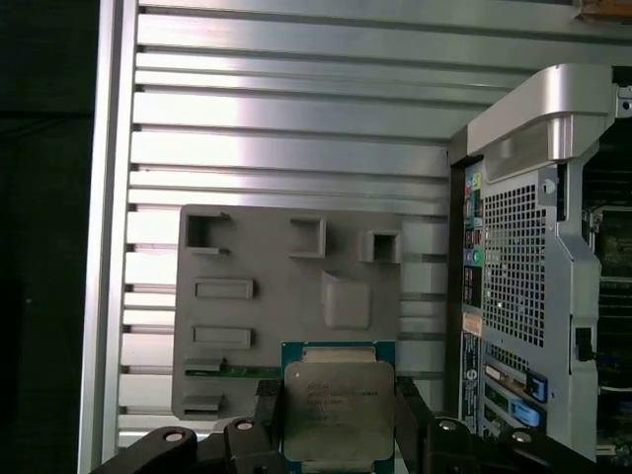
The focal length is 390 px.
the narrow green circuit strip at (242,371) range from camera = 36.8 cm.
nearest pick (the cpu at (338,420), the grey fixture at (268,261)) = The cpu.
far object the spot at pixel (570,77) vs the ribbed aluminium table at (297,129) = The ribbed aluminium table at (297,129).
